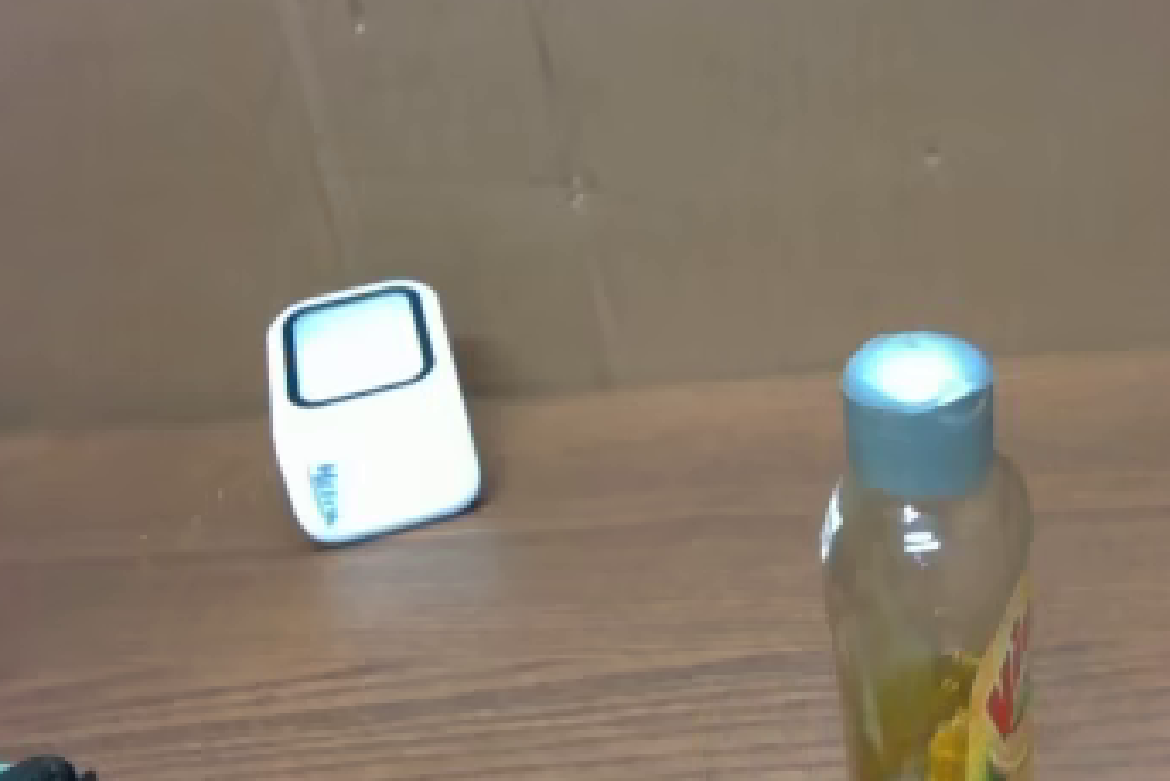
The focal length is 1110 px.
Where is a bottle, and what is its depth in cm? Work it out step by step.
Pixel: (932, 516)
Opposite edges: (836, 659), (1024, 654)
Apparent span = √((1024 − 836)² + (659 − 654)²) = 188 px
True span ≈ 4.1 cm
Depth = focal length × true span ÷ apparent span = 1110 × 4.1 ÷ 188 = 24.2 cm
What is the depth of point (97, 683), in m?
0.459
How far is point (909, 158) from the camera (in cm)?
57.5
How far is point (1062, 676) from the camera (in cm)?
37.5
